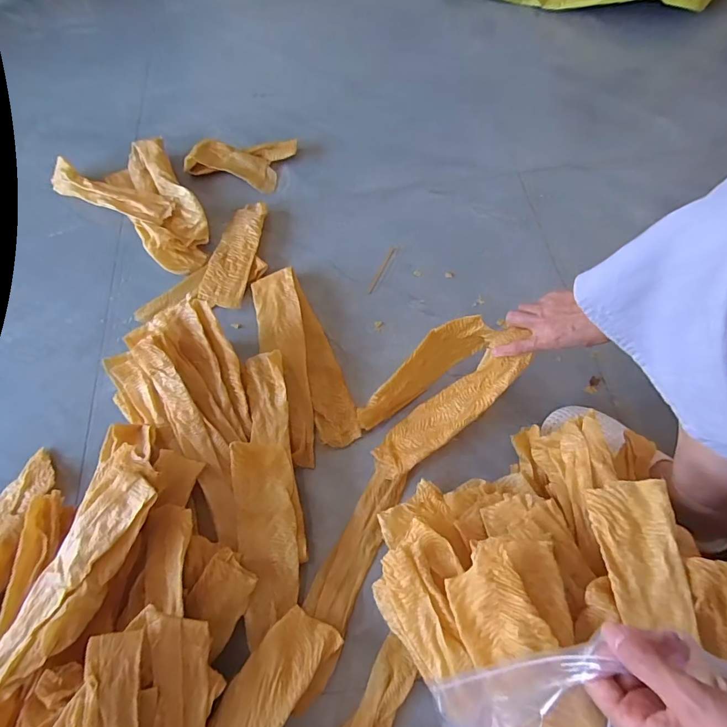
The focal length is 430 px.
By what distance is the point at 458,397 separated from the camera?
0.583m

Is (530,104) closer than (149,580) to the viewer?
No

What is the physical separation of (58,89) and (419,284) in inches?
40.14

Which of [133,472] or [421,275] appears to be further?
[421,275]

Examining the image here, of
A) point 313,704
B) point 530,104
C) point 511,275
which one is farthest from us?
point 530,104

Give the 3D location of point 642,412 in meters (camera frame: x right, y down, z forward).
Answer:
(0.402, 0.070, 0.618)

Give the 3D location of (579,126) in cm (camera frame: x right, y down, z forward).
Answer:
(45.5, -50.1, 90.7)

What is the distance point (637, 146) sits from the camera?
34.25 inches

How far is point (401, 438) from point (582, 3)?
1147mm

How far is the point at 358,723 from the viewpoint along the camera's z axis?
47.8 centimetres

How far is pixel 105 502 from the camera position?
19.36 inches

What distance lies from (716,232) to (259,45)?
45.71 inches

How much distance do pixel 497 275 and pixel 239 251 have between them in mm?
452

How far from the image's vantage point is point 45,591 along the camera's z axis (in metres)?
0.470

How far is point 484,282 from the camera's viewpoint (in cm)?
73.2

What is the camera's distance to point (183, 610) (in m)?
0.495

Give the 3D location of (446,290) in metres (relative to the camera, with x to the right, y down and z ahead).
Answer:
(0.142, -0.124, 0.732)

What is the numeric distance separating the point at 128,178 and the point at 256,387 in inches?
21.94

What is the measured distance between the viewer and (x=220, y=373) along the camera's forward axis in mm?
600

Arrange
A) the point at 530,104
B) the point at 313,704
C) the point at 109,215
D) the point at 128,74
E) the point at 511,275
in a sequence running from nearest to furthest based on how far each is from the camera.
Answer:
the point at 313,704 < the point at 511,275 < the point at 109,215 < the point at 530,104 < the point at 128,74

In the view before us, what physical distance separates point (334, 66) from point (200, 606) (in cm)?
108.8

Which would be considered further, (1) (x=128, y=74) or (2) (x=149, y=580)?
(1) (x=128, y=74)

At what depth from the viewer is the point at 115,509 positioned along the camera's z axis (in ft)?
1.594
